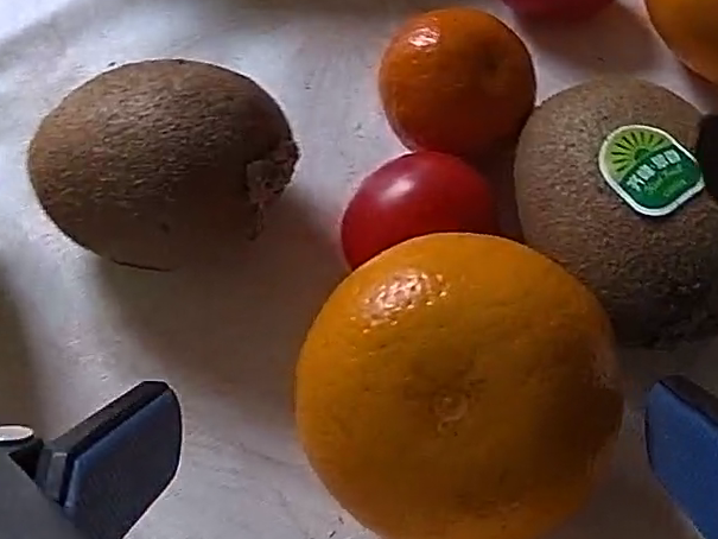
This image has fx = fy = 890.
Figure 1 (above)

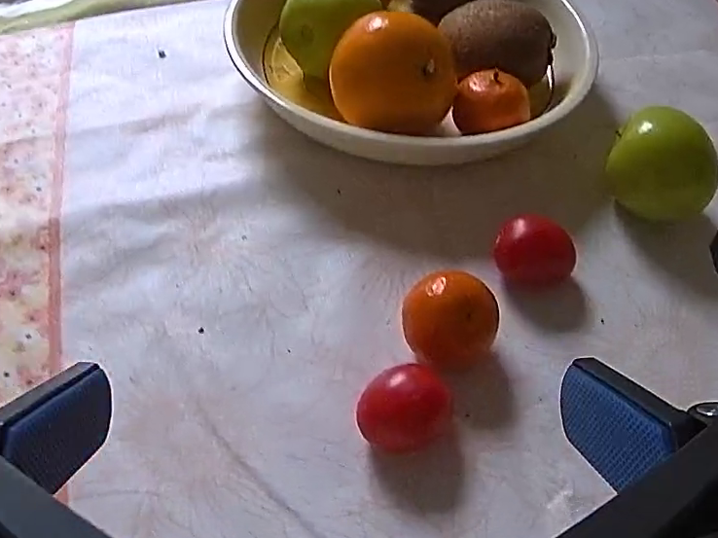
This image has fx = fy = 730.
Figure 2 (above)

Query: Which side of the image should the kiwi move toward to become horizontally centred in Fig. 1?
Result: Right.
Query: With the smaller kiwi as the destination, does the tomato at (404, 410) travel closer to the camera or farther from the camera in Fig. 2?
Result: Farther.
